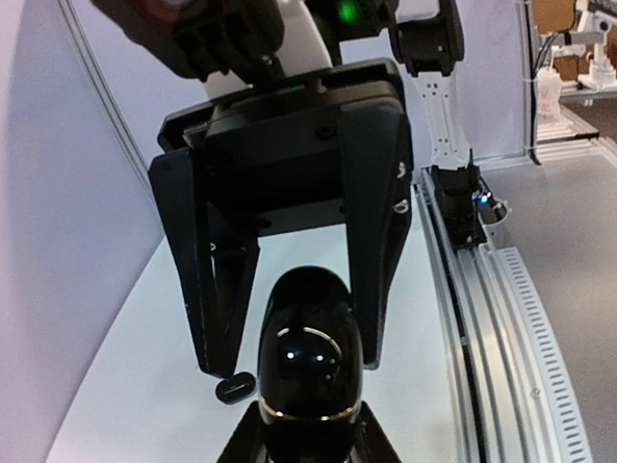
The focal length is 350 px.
Checking the surface at <550, 130> against the surface at <431, 435>, the one with less depth is the surface at <431, 435>.
Relative to the camera, the surface at <204, 280> sits at a depth of 11.4 centimetres.
From the lens, the surface at <374, 125> is about 10.5 centimetres away.
Relative to the camera, the surface at <231, 242> is deeper than the surface at <188, 262> by 3.7 centimetres.
In this image, the depth of the surface at <210, 108> is roughly 13.4 centimetres.
